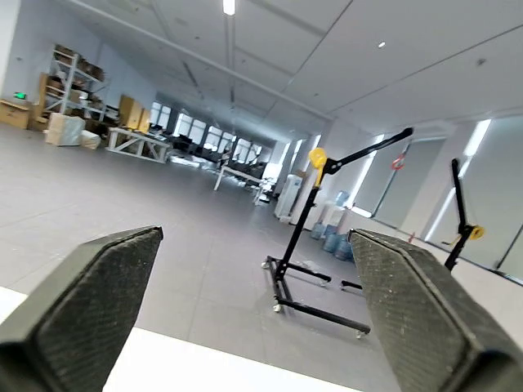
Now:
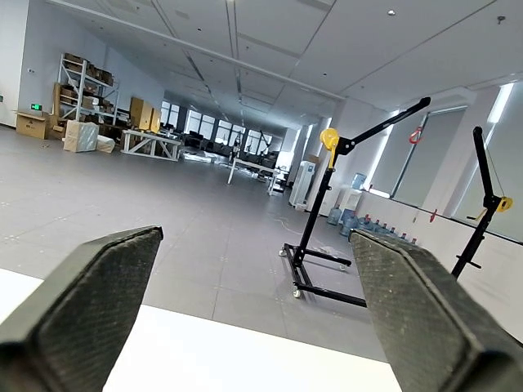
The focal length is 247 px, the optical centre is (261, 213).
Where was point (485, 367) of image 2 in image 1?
on the gripper
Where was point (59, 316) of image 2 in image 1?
on the gripper
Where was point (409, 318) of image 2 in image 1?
on the gripper
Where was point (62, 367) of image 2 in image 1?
on the gripper
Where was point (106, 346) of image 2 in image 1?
on the gripper
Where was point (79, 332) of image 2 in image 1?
on the gripper
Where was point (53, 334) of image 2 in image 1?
on the gripper
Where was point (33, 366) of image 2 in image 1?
on the gripper
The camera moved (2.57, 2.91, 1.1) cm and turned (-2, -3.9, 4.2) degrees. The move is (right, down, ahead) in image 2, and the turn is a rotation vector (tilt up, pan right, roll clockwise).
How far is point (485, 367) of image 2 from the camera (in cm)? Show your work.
Match in image 1: it moves with the camera, so can't triangulate
Estimated depth ≈ 4.9 cm
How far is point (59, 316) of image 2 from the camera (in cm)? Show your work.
Match in image 1: it moves with the camera, so can't triangulate
Estimated depth ≈ 5.5 cm
